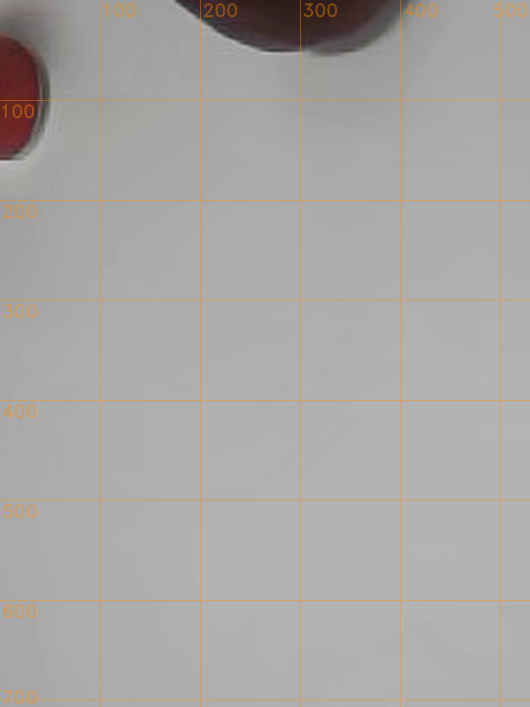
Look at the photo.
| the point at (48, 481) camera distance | 51.8cm |
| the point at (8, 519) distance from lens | 53.9cm |
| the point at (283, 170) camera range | 42.2cm |
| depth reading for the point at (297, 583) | 41.7cm |
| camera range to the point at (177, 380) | 46.0cm |
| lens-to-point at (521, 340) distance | 35.6cm |
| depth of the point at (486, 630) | 36.3cm |
